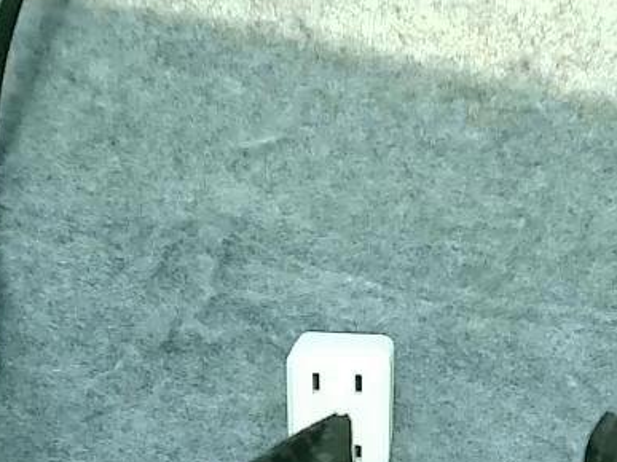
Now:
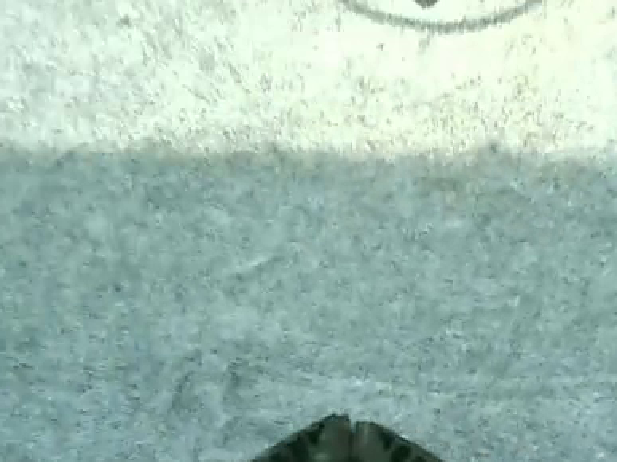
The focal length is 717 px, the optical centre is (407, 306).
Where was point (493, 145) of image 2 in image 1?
[525, 62]
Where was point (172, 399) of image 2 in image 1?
[157, 265]
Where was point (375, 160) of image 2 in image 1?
[403, 55]
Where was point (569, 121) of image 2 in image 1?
[605, 51]
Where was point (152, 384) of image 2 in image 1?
[137, 247]
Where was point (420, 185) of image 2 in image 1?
[444, 90]
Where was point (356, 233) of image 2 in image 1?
[372, 127]
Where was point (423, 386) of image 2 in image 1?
[413, 292]
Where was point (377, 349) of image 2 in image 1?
[374, 248]
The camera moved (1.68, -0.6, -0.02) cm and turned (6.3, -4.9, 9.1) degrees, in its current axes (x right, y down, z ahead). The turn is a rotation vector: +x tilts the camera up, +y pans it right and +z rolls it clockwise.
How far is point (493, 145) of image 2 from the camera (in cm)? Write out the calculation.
Match in image 1: (525, 62)
Lens distortion: small
Without the rotation = (525, 62) rotated by (-6.3, 4.9, -9.1) degrees = (550, 124)
Disparity in x = 550 - 493 = 57 px
Pixels from centre = 550 - 407 = 143 px
Depth = (focal length × move right - pixels from centre × move ahead) / disparity = (717 × 1.68 - 143 × (-0.02)) / 57 = (1204.56 - (-2.86)) / 57 = 1207.42 / 57 = 21.2 cm
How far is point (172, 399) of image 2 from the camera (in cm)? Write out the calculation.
Match in image 1: (157, 265)
Lens distortion: small
Without the rotation = (157, 265) rotated by (-6.3, 4.9, -9.1) degrees = (226, 378)
Disparity in x = 226 - 172 = 54 px
Pixels from centre = 226 - 407 = -181 px
Depth = (focal length × move right - pixels from centre × move ahead) / disparity = (717 × 1.68 - (-181) × (-0.02)) / 54 = (1204.56 - 3.62) / 54 = 1200.94 / 54 = 22.2 cm
